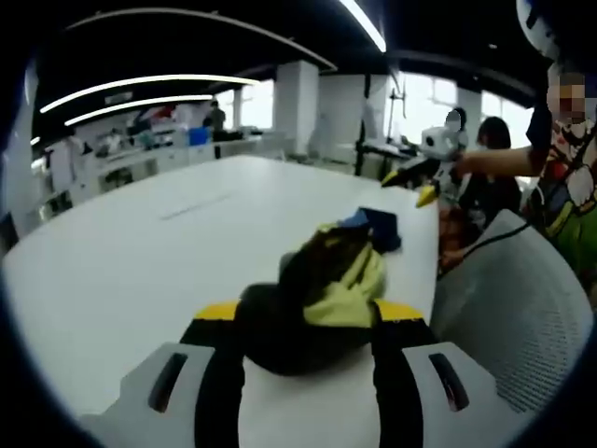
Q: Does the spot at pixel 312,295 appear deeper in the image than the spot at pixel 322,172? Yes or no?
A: no
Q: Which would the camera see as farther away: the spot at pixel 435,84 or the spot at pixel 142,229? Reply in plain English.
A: Given the spot at pixel 435,84 and the spot at pixel 142,229, the farther one from the lens is the spot at pixel 435,84.
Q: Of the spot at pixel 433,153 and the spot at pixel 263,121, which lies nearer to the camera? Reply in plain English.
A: When the spot at pixel 433,153 and the spot at pixel 263,121 are compared by distance to the camera, the closer is the spot at pixel 433,153.
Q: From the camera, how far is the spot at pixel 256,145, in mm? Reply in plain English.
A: From where the picture was taken, the spot at pixel 256,145 is about 2676 millimeters away.
